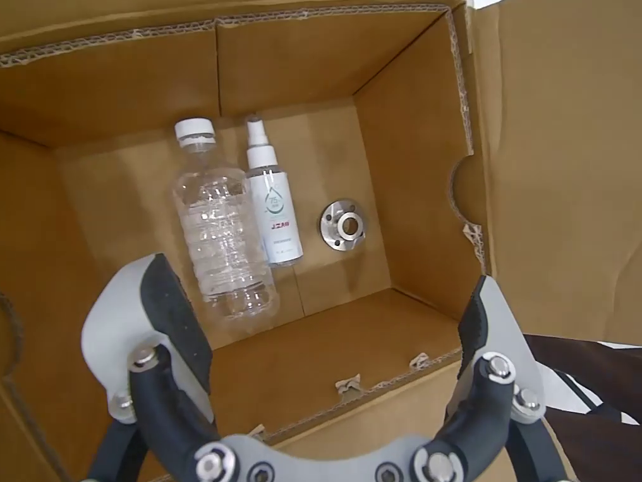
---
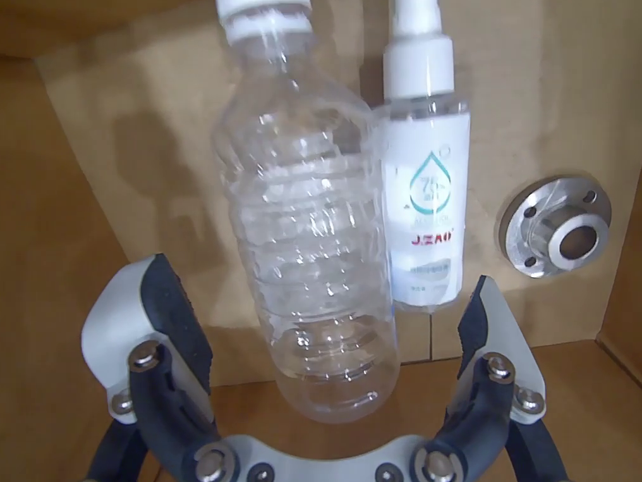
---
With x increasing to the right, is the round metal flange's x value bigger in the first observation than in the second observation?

no

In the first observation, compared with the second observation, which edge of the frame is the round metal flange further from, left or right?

right

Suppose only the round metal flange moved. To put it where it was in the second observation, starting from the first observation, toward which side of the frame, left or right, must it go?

right

